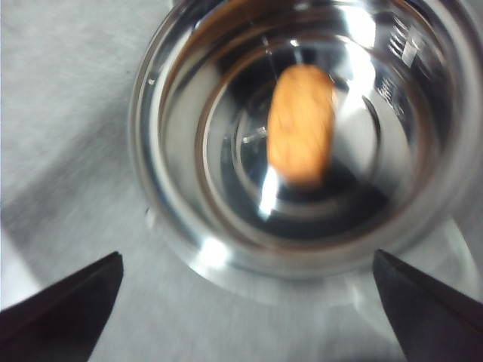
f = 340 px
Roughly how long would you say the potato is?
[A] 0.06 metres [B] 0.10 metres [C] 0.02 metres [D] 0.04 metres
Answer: [B] 0.10 metres
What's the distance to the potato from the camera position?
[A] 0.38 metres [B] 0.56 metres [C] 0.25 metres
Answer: [C] 0.25 metres
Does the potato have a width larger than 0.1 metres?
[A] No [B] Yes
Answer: [A] No
